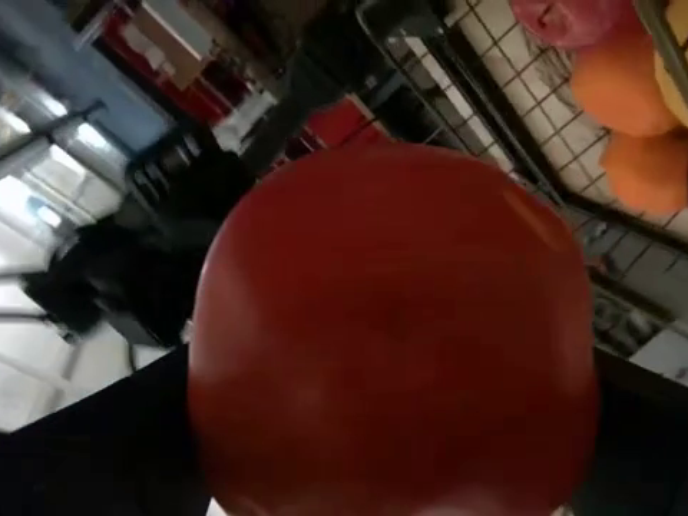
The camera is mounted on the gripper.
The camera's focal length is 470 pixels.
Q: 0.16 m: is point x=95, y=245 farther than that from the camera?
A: Yep
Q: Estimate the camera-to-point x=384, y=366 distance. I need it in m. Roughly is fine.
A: 0.06 m
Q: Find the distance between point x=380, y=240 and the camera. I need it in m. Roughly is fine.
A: 0.07 m
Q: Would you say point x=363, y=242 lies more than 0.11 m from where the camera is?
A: Nope
